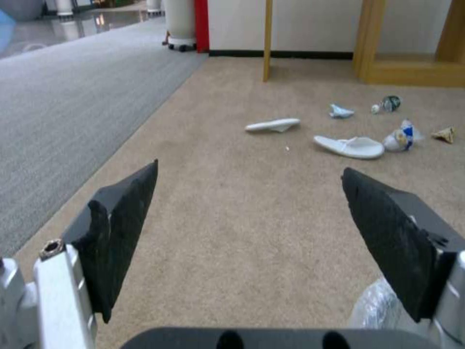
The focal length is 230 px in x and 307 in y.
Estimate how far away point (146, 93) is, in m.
1.52
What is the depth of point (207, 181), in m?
0.81
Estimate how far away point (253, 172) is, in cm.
84.6
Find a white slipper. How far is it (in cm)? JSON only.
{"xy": [359, 147], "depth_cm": 90.3}
